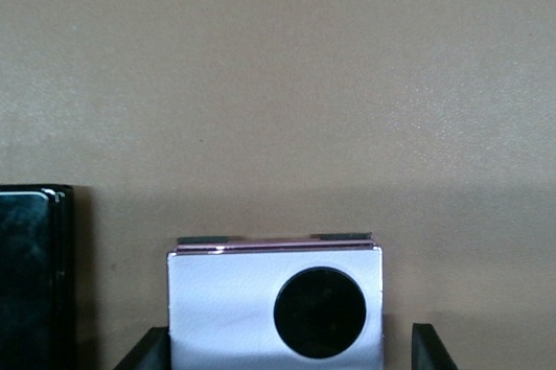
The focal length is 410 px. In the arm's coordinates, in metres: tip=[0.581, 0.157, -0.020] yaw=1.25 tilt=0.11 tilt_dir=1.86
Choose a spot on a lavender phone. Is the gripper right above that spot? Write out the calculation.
Lavender phone: at (275, 327)
Where the gripper would land: (294, 333)
Offset right in the image ≈ -0.006 m
Offset up in the image ≈ 0.013 m
Image right, in the arm's axes = (cos(yaw), sin(yaw)) = (cos(1.25), sin(1.25)) = (0.315, 0.949)
Image up, in the arm's axes = (-sin(yaw), cos(yaw)) = (-0.949, 0.315)
Move = offset right × image right + offset up × image up = -0.006 × (0.315, 0.949) + 0.013 × (-0.949, 0.315) = (-0.014, -0.002) m
New position = tip + move = (0.581, 0.157) + (-0.014, -0.002) = (0.567, 0.155) m
Distance to move = √((-0.014)² + (-0.002)²) = 0.014 m
Lined up (within 0.02 m)? 0.014 < 0.02, so yes
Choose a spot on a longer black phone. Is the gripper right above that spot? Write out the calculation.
Longer black phone: at (23, 302)
Where the gripper would land: (294, 333)
Offset right in the image ≈ -0.091 m
Offset up in the image ≈ 0.023 m
Image right, in the arm's axes = (cos(yaw), sin(yaw)) = (cos(1.25), sin(1.25)) = (0.315, 0.949)
Image up, in the arm's axes = (-sin(yaw), cos(yaw)) = (-0.949, 0.315)
Move = offset right × image right + offset up × image up = -0.091 × (0.315, 0.949) + 0.023 × (-0.949, 0.315) = (-0.050, -0.079) m
New position = tip + move = (0.581, 0.157) + (-0.050, -0.079) = (0.531, 0.078) m
Distance to move = √((-0.050)² + (-0.079)²) = 0.093 m
Lined up (within 0.02 m)? 0.093 ≥ 0.02, so no
